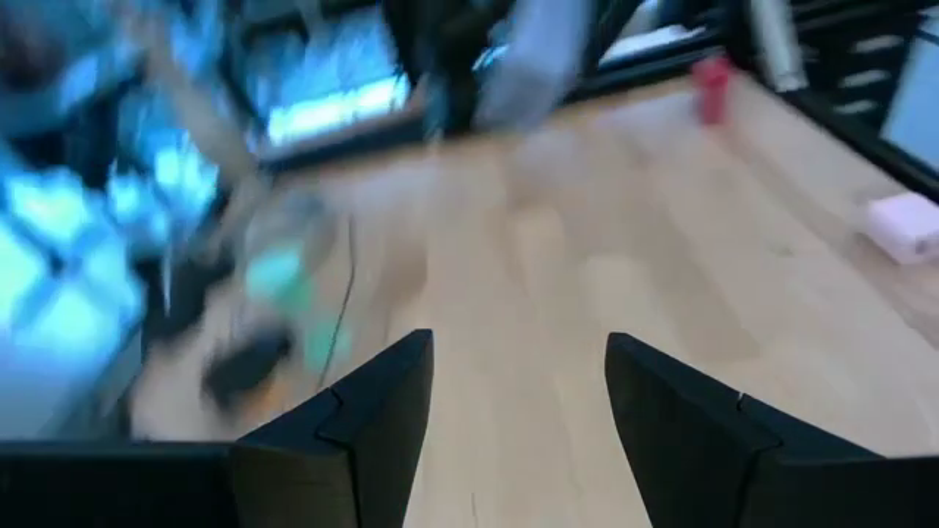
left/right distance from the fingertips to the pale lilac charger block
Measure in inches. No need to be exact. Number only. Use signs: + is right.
12

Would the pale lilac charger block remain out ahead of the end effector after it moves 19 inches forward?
no

